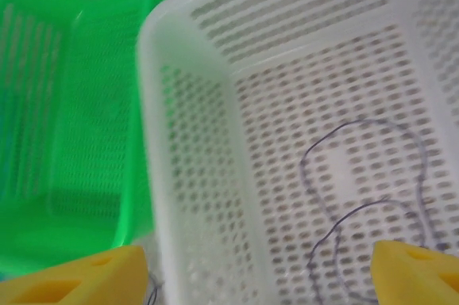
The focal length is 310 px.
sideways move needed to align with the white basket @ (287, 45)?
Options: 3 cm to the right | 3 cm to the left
3 cm to the right
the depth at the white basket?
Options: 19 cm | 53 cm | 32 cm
32 cm
